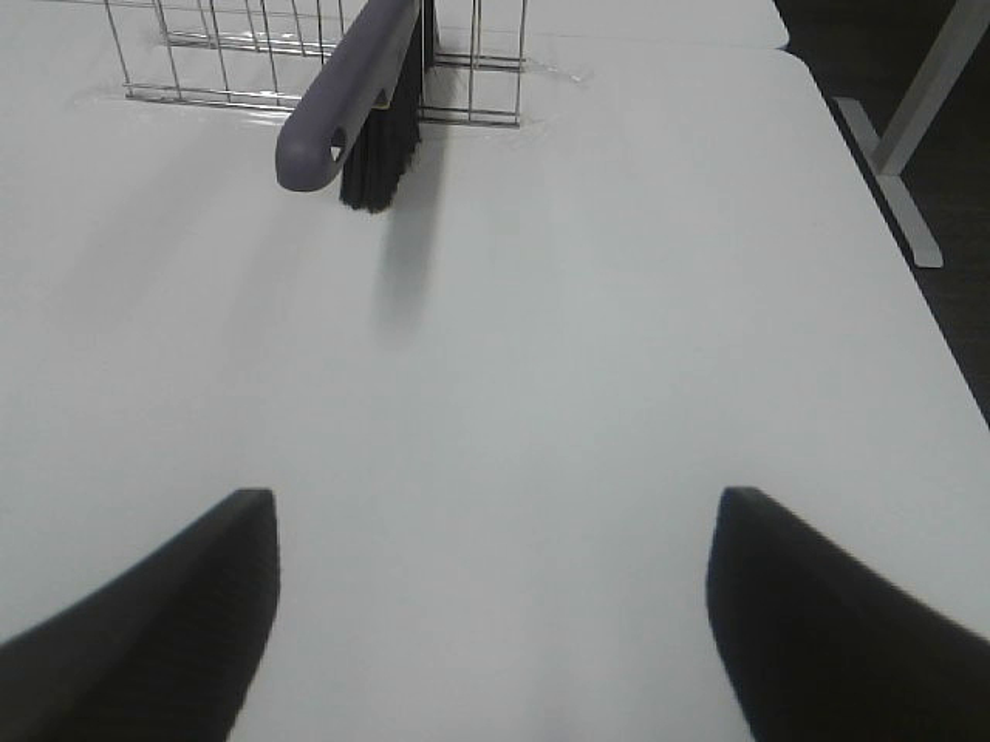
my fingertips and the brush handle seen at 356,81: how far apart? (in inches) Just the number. 12.9
